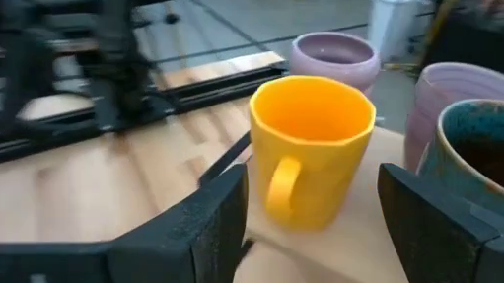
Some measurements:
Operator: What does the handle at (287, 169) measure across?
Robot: I'd say 0.014 metres.
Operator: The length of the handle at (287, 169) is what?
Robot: Maybe 0.036 metres.
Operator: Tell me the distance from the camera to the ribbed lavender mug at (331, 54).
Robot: Close to 0.310 metres.
